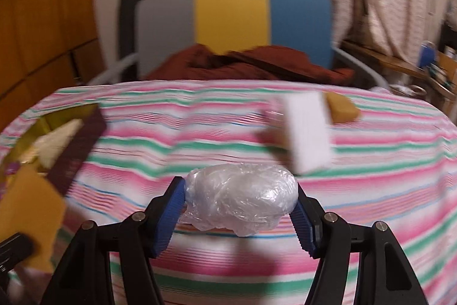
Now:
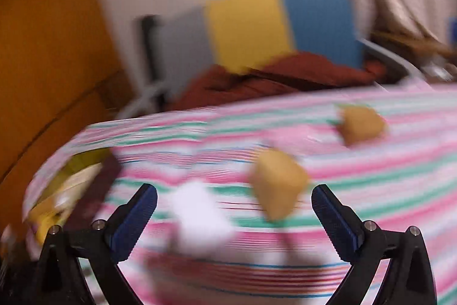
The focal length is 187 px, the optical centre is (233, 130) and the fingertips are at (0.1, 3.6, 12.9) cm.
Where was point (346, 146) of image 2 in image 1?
[326, 124]
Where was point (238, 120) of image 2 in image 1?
[227, 92]
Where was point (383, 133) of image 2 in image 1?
[357, 119]
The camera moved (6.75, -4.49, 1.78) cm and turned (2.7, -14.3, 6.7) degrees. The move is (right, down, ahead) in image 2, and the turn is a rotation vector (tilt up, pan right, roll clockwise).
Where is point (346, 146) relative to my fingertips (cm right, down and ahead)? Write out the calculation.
Match in image 1: (326, 124)
Lens distortion: too large to triangulate
Depth by eye ≈ 23.2 cm
Right of the camera ≈ 16.2 cm
Down from the camera ≈ 2.3 cm
From the fingertips = (right, down, depth) - fingertips = (16.2, 2.3, 23.2) - (0.1, 3.6, 12.9) = (16.1, -1.3, 10.3) cm
Between the fingers? no
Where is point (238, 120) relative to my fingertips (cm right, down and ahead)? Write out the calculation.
Match in image 1: (227, 92)
Lens distortion: small
With the camera's turn undone = (227, 92) rotated by (-2.7, 14.3, -6.7) degrees = (270, 99)
Disparity in x = 270 - 238 = 32 px
Pixels from centre = 270 - 233 = 37 px
Depth = (focal length * move right - pixels from centre * move ahead) / disparity = (187 * 6.75 - 37 * 1.78) / 32 = (1262.25 - 65.86) / 32 = 1196.39 / 32 = 37.4 cm
Right of the camera = (x - centre x) * depth / focal length = (238 - 233) * 37.4 / 187 = 1.0 cm
Down from the camera = (y - centre y) * depth / focal length = (120 - 130) * 37.4 / 187 = -2.0 cm
From the fingertips = (right, down, depth) - fingertips = (1.0, -2.0, 37.4) - (0.1, 3.6, 12.9) = (0.9, -5.6, 24.5) cm
Between the fingers? no
